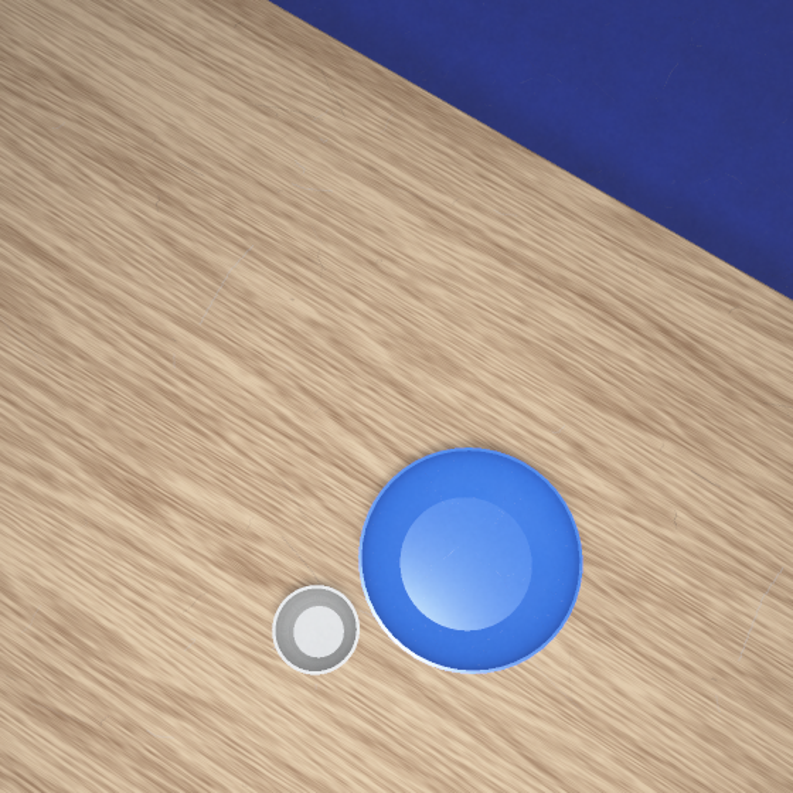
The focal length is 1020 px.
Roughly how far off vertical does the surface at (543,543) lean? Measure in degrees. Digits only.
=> 50
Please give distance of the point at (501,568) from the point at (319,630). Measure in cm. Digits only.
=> 11.1
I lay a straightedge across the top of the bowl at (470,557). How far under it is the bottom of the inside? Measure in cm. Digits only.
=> 2.9
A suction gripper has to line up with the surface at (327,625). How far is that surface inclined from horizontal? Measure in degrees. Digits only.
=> 0
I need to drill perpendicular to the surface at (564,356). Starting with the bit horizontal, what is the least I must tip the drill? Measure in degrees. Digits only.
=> 90
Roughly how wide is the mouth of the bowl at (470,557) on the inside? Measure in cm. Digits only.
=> 12.1
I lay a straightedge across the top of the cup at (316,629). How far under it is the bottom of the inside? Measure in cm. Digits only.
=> 3.1
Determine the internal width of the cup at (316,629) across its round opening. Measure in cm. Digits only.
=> 4.4
